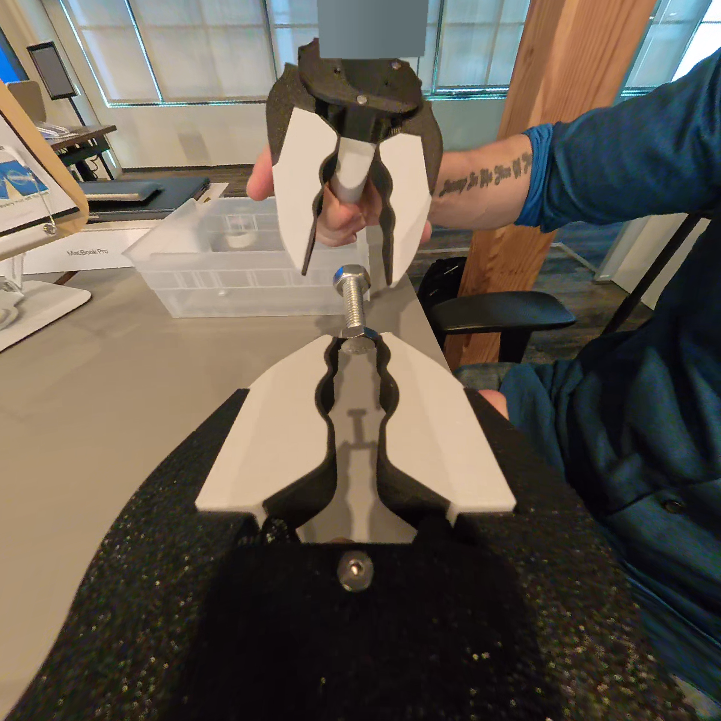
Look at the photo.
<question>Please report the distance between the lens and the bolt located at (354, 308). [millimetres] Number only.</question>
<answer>139</answer>
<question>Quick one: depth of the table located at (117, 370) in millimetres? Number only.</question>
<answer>360</answer>
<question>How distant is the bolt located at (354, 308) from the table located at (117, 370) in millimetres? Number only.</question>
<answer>364</answer>
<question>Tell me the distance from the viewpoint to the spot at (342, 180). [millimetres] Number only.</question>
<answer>205</answer>
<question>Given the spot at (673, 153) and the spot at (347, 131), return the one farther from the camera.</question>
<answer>spot at (673, 153)</answer>
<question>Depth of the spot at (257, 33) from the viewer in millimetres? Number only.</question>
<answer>3612</answer>
